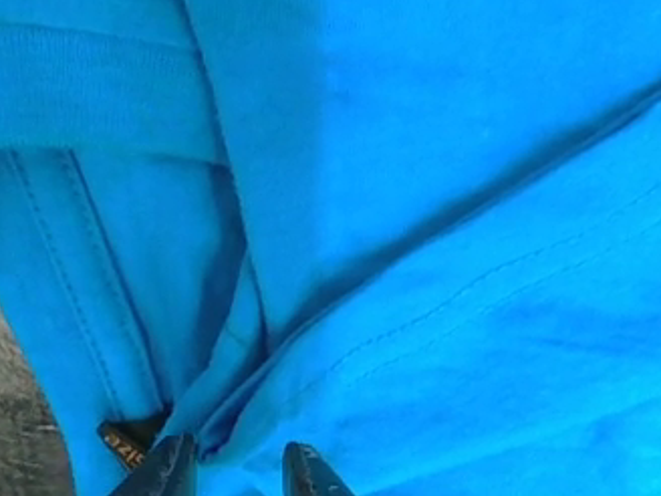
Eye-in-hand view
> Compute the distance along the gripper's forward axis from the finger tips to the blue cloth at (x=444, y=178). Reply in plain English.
For the fingertips to be even with the blue cloth, the arm must advance 2.6 centimeters.
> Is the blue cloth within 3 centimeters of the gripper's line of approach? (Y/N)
N.
